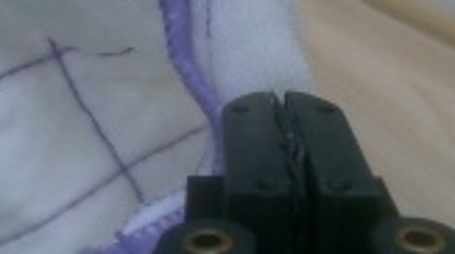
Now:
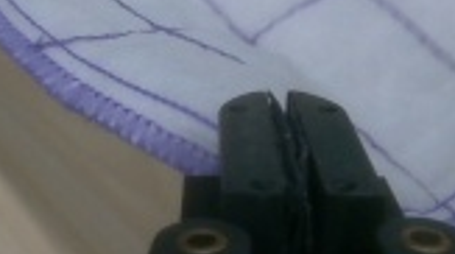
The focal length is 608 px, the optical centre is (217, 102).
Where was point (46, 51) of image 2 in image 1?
out of view
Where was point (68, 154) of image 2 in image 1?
out of view
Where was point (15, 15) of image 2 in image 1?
out of view
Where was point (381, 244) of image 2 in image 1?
on the gripper
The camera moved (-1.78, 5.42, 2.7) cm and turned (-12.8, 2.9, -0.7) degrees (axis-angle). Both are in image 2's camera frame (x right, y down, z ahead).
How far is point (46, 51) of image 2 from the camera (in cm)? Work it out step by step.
Same point in image 1: out of view, so can't triangulate
Depth: about 15.6 cm
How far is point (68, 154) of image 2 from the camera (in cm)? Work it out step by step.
Same point in image 1: out of view, so can't triangulate
Depth: about 18.7 cm
